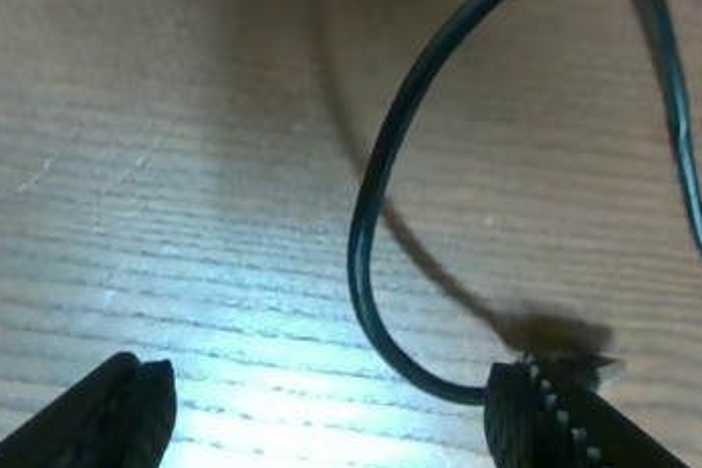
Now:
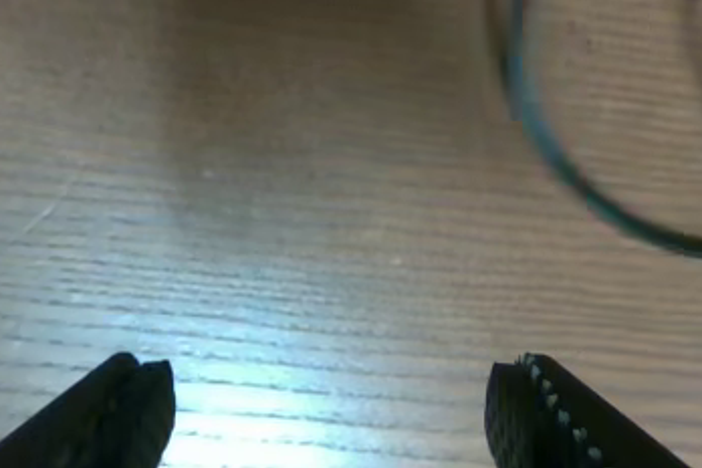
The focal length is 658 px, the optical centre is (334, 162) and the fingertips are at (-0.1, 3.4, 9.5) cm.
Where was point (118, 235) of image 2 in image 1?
[208, 187]
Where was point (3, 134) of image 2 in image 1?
[97, 84]
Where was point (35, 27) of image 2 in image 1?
out of view
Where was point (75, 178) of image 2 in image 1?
[167, 129]
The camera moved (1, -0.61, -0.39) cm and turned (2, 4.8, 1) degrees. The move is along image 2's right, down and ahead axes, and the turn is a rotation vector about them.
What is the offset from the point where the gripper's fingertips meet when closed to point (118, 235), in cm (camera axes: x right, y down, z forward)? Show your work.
In image 1: (208, 187)
Lens distortion: small
Without the rotation = (208, 187) rotated by (-2, -4.8, -1) degrees = (150, 214)
Disparity in x = 150 − 118 = 32 px
Pixels from centre = 150 − 334 = -184 px
Depth = (focal length × move right − pixels from centre × move ahead) / disparity = (658 × 1 − (-184) × (-0.39)) / 32 = (658 − 71.76) / 32 = 586.24 / 32 = 18.3 cm
Right of the camera = (x − centre x) × depth / focal length = (118 − 334) × 18.3 / 658 = -6.0 cm
Down from the camera = (y − centre y) × depth / focal length = (235 − 162) × 18.3 / 658 = 2.0 cm
From the fingertips = (right, down, depth) − fingertips = (-6.0, 2.0, 18.3) − (-0.1, 3.4, 9.5) = (-5.9, -1.4, 8.8) cm
Between the fingers? no
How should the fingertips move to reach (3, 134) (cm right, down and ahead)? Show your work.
In image 1: (97, 84)
Lens distortion: small, but there's too little parallax to triangulate reliably
Estimated depth ≈ 17.0 cm
Right of the camera = (x − centre x) × depth / focal length = (3 − 334) × 17.0 / 658 = -8.6 cm
Down from the camera = (y − centre y) × depth / focal length = (134 − 162) × 17.0 / 658 = -0.7 cm
From the fingertips = (right, down, depth) − fingertips = (-8.6, -0.7, 17.0) − (-0.1, 3.4, 9.5) = (-8.5, -4.1, 7.5) cm
Between the fingers? no
